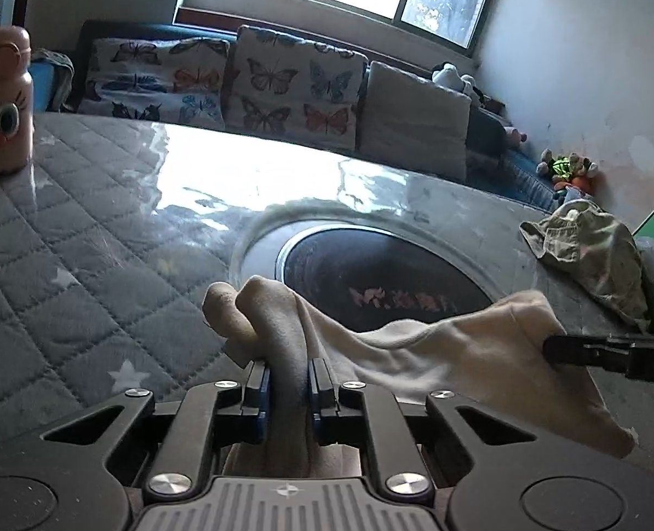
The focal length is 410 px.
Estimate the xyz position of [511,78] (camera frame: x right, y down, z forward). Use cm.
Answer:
(128.0, -126.2, 236.8)

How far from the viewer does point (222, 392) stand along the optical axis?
0.10 meters

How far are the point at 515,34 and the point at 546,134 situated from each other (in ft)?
2.78

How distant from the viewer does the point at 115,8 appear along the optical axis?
4.699 feet

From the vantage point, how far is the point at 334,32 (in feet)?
7.68

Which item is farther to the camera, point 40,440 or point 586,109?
point 586,109

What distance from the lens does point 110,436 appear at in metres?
0.07

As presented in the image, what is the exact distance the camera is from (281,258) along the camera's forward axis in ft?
1.17

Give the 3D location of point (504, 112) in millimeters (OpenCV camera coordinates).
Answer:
(1224, -1030, 2446)

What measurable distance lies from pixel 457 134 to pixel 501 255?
1665mm

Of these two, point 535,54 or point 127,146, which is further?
point 535,54

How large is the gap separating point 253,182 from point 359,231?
0.444 ft

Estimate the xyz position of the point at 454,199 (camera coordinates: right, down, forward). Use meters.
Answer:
(0.208, -0.107, 0.637)

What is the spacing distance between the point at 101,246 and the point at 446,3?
312.1cm

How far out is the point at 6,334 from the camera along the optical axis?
0.617 ft

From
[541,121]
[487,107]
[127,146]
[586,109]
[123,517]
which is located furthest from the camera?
[487,107]

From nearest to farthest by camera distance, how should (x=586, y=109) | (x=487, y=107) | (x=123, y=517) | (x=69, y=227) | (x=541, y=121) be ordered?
(x=123, y=517), (x=69, y=227), (x=586, y=109), (x=541, y=121), (x=487, y=107)

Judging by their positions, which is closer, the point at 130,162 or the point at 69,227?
the point at 69,227

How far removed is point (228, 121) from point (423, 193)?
4.176ft

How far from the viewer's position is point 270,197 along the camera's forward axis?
17.27 inches

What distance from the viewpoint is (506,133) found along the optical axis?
7.103 ft

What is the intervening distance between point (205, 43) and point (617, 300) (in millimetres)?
1704

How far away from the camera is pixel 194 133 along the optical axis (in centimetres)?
54.1
